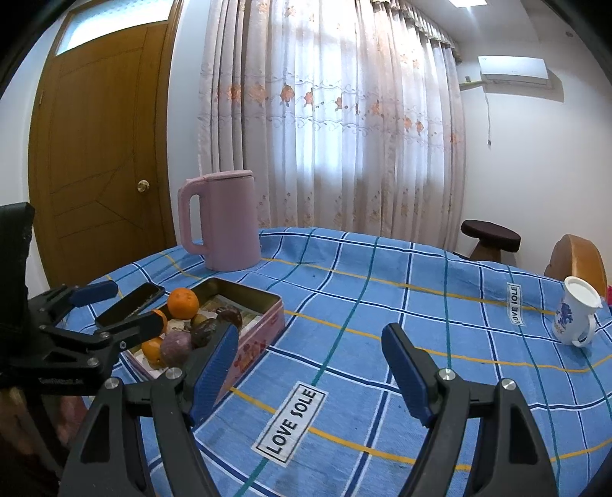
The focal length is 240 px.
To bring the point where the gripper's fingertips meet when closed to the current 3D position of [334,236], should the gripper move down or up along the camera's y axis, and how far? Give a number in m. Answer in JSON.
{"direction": "up", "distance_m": 0.096}

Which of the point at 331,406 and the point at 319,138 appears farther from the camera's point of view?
the point at 319,138

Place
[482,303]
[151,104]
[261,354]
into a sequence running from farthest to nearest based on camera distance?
[151,104] → [482,303] → [261,354]

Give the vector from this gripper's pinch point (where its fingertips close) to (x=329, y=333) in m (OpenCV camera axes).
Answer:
(0.027, 0.061, 0.183)

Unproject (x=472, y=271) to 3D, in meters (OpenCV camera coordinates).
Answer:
(0.314, 0.017, 0.372)

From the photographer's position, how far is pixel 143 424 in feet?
0.503

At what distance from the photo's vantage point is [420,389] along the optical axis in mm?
69

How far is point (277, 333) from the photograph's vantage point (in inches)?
12.23

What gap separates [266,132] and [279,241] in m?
0.721

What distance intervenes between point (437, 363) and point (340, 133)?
129.7 centimetres

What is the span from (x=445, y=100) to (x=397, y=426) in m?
2.461

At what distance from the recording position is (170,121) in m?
0.824

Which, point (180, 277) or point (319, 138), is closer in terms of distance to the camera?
point (180, 277)

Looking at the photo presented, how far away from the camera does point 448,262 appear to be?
40.2 centimetres

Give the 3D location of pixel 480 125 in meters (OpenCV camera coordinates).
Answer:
(1.785, -1.435, 1.629)

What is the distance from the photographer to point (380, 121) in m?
1.255

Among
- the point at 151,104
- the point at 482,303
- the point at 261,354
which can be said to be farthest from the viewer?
the point at 151,104

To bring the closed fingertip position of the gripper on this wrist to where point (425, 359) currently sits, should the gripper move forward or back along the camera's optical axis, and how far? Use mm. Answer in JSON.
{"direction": "back", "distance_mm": 48}

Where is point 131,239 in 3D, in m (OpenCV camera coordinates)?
(-0.856, -0.111, 0.891)

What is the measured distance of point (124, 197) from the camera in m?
0.811

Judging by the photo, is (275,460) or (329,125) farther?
(329,125)

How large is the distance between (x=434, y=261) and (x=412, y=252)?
0.050 meters

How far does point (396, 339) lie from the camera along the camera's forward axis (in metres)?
0.097

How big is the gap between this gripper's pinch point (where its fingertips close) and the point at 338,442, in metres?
0.133

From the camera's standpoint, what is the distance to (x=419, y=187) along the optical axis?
170.4cm

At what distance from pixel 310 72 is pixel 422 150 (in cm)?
111.7

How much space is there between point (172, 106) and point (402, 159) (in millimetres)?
1510
